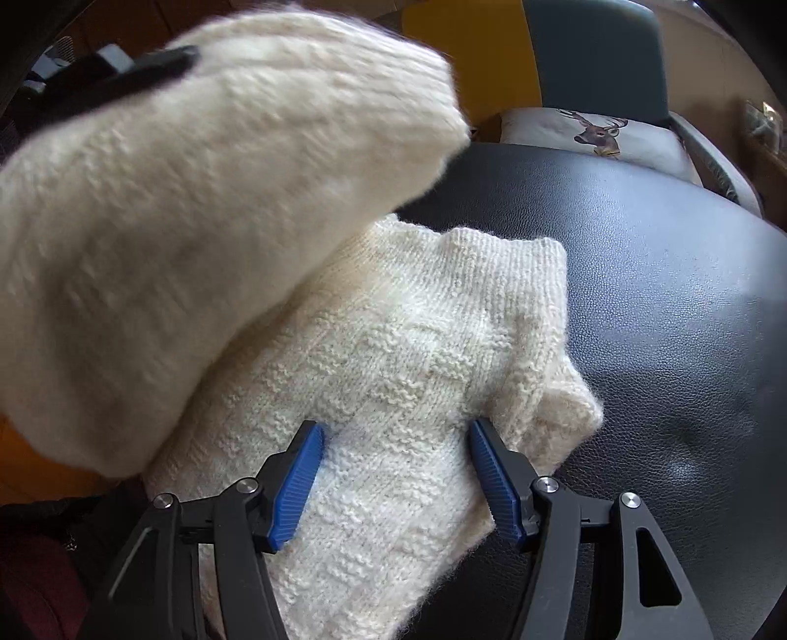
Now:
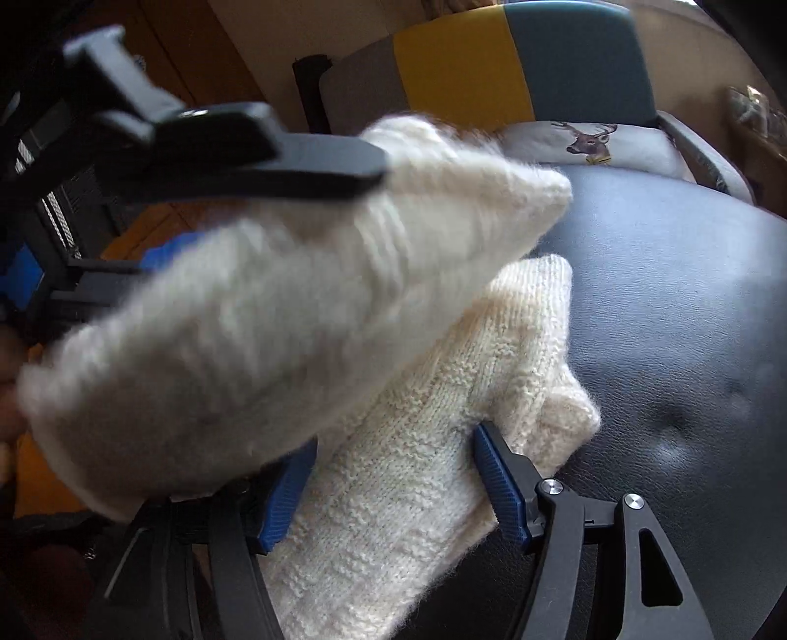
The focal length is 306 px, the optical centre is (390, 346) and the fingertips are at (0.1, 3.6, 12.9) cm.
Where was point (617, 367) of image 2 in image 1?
[633, 375]
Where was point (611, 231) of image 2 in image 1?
[623, 228]
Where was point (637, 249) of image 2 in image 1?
[650, 250]
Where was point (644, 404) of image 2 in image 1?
[657, 418]
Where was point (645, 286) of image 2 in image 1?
[661, 291]
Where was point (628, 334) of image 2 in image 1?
[645, 341]
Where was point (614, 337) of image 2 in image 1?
[630, 343]
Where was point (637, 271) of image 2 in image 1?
[652, 274]
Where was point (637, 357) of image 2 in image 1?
[653, 366]
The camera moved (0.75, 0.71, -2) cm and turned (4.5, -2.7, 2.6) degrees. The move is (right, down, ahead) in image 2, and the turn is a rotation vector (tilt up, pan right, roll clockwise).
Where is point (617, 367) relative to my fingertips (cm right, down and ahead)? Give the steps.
In image 1: (633, 375)
Lens distortion: too large to triangulate
Estimated depth ≈ 13.6 cm
Right of the camera ≈ 12.7 cm
Down from the camera ≈ 1.2 cm
Offset = (right, down, depth) − fingertips = (12.7, 1.2, 13.6) − (0.1, 3.6, 12.9) = (12.6, -2.4, 0.7) cm
If I closed now, would that point be between the fingertips? no
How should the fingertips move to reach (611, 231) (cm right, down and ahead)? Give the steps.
In image 1: (623, 228)
Lens distortion: too large to triangulate
Estimated depth ≈ 19.9 cm
Right of the camera ≈ 19.1 cm
Down from the camera ≈ -9.9 cm
Offset = (right, down, depth) − fingertips = (19.1, -9.9, 19.9) − (0.1, 3.6, 12.9) = (19.0, -13.5, 7.0) cm
If I closed now, would that point be between the fingertips? no
